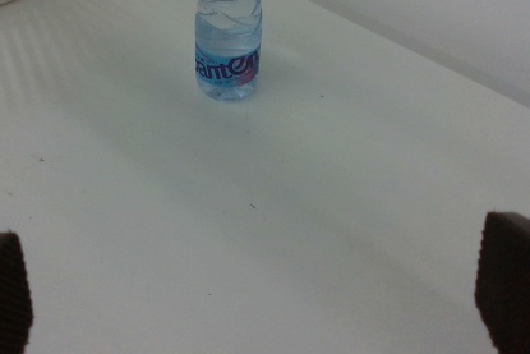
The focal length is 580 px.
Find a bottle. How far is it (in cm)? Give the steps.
Position in the image: (227, 13)
Edge pixels: (196, 15), (261, 15)
Span in the image = 261 - 196 = 65 px
Physical span ≈ 6.1 cm
Distance from the camera = focal length × physical span / span in the image = 580 × 6.1 / 65 = 54.4 cm
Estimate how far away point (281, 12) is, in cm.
70.3
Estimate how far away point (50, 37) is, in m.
0.649
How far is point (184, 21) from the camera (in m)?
0.681
